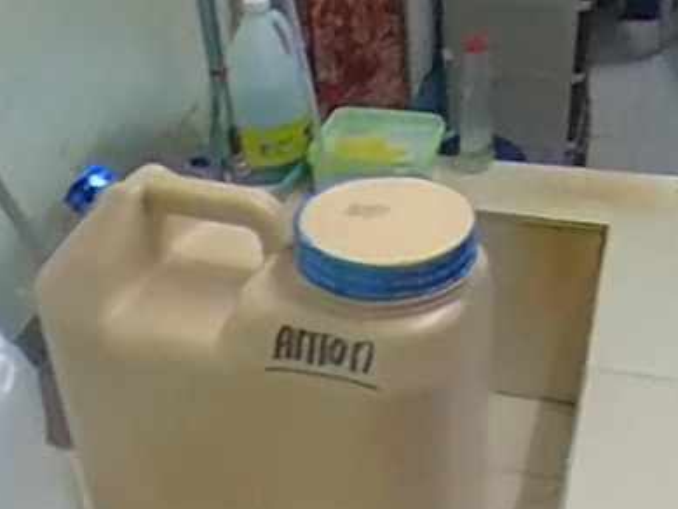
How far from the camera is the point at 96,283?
0.682 meters

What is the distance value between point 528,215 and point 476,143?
0.643ft

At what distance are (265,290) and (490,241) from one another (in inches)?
37.83

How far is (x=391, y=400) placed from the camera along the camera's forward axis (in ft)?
2.025

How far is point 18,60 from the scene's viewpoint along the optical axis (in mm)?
1271

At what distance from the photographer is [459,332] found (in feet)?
2.106

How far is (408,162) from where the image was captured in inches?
63.72

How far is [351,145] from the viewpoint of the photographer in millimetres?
1638

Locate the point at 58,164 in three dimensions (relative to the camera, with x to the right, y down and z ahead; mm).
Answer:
(-392, -125, 1369)

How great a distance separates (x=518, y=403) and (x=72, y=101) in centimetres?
87.5

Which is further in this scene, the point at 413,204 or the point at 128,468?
the point at 128,468

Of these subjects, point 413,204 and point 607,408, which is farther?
point 607,408

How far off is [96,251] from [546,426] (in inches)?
45.56

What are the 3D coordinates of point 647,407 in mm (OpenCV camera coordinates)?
(351, 174, 1098)

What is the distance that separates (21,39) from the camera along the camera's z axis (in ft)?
4.122

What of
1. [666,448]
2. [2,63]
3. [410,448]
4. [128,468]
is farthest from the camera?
[2,63]

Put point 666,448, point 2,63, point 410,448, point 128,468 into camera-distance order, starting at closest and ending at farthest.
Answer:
point 410,448
point 128,468
point 666,448
point 2,63

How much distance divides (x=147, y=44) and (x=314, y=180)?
408 mm

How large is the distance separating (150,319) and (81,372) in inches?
3.65

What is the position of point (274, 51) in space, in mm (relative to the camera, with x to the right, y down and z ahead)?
(-102, -322, 1552)

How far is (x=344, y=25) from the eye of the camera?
2.119 m

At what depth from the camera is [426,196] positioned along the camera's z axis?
664mm

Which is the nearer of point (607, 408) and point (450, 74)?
point (607, 408)
